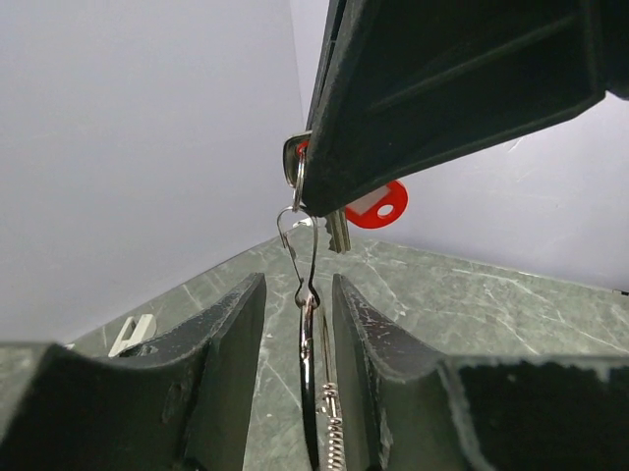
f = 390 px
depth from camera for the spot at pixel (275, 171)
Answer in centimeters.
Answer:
86.3 centimeters
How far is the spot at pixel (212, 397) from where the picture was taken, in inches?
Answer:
3.3 inches
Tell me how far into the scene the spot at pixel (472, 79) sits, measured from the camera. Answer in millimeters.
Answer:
93 millimeters
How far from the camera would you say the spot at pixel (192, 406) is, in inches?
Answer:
2.8 inches
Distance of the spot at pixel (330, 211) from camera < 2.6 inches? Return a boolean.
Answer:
false
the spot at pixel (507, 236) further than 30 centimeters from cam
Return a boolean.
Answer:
true
